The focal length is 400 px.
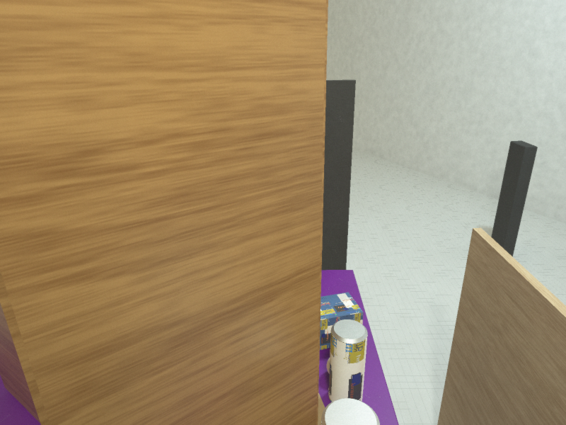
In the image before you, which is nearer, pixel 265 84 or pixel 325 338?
pixel 265 84

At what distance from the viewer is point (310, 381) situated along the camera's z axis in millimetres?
535

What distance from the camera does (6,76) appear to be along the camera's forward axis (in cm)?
24.6

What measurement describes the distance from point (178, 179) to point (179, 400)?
23.1cm

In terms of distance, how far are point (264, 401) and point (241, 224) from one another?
9.54 inches

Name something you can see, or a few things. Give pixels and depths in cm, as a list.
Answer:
- can (347,360): 57.2 cm

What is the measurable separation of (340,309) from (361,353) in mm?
159

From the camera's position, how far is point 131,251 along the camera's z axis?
12.90 inches

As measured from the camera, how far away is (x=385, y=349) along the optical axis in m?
1.637

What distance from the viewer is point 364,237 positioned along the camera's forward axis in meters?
2.613

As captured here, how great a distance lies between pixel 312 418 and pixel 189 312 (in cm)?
29.8

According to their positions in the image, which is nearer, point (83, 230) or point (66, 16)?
point (66, 16)

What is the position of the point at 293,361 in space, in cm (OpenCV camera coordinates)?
(1.4, 18.7, 50.1)

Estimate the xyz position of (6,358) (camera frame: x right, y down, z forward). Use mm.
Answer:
(-406, 215, 586)

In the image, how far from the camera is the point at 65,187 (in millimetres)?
284

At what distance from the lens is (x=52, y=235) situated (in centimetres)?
28.8

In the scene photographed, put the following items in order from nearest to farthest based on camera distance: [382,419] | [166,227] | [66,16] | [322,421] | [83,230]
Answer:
1. [66,16]
2. [83,230]
3. [166,227]
4. [322,421]
5. [382,419]

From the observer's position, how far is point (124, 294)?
1.100 feet
